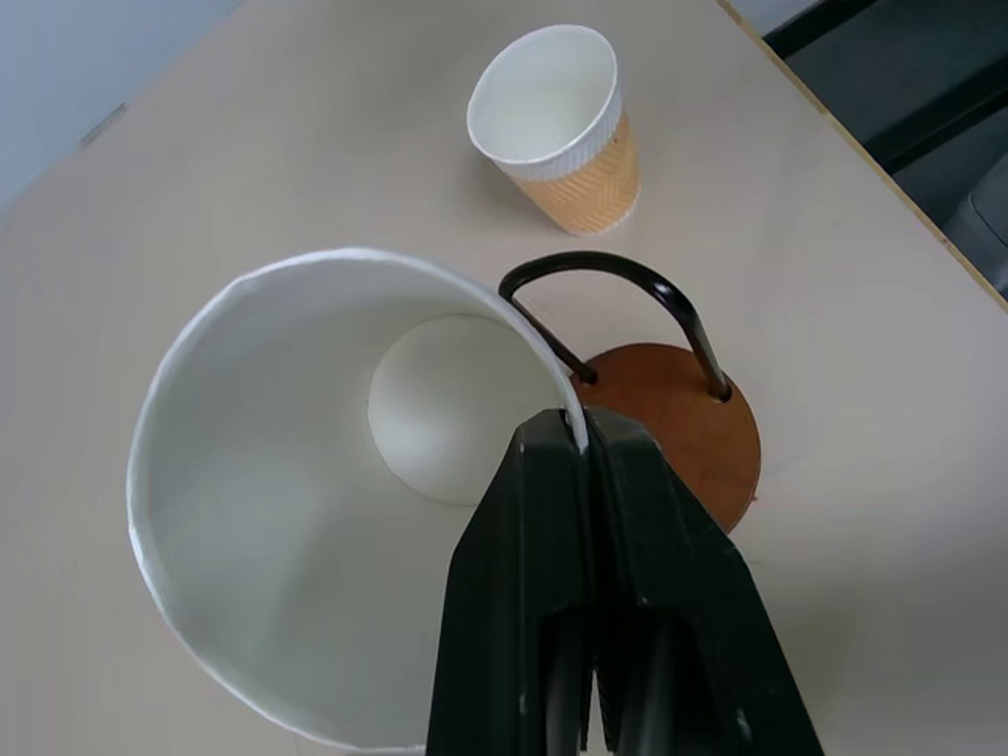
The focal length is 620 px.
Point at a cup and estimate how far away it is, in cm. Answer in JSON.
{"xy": [547, 118], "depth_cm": 30.1}
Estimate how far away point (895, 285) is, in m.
0.274
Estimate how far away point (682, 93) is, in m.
0.341
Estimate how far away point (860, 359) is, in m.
0.271
